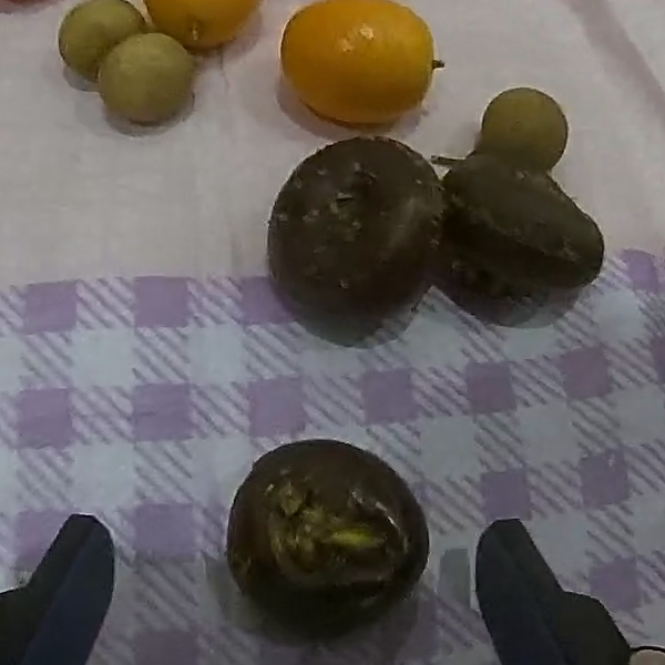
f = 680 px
> need width of the dark fruit at (x=329, y=541)
a. 18.7 centimetres b. 6.3 centimetres c. 10.9 centimetres d. 3.7 centimetres
d
